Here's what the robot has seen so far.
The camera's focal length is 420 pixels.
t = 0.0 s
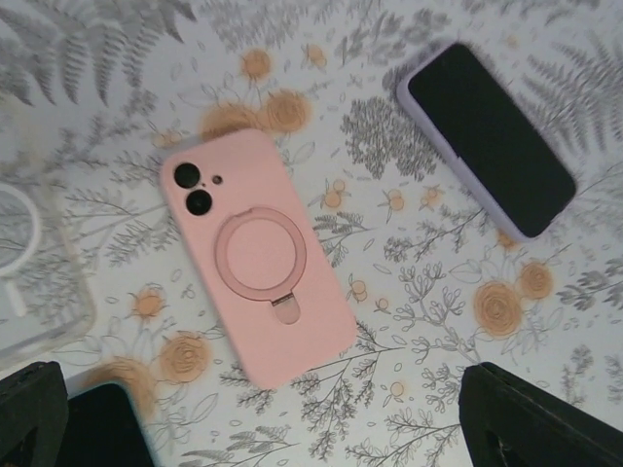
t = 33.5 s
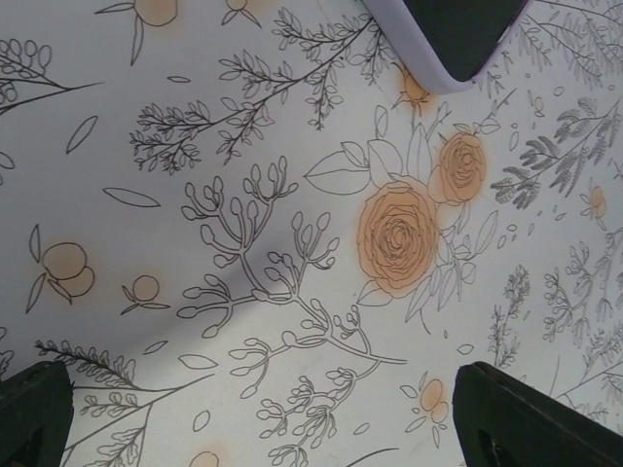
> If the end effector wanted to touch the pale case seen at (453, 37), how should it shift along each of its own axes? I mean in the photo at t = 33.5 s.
Right by 61mm, up by 71mm, forward by 78mm.
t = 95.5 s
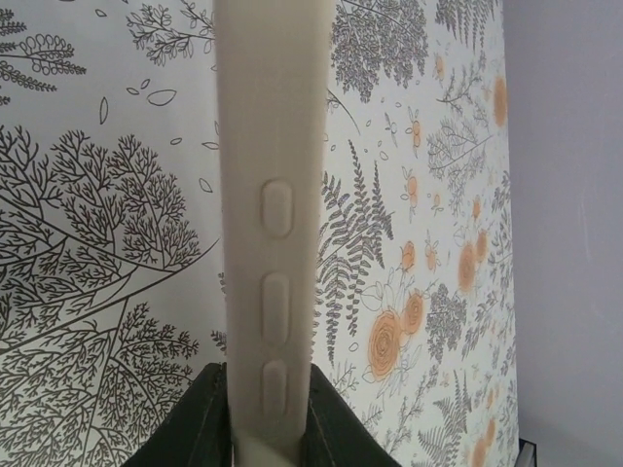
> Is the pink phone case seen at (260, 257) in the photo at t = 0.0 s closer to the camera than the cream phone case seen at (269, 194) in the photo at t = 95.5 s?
No.
